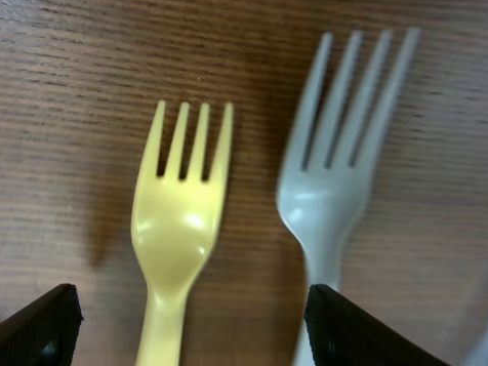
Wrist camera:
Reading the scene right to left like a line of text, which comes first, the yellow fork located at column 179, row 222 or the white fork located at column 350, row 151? The white fork
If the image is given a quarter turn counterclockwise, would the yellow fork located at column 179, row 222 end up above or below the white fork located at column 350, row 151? Below
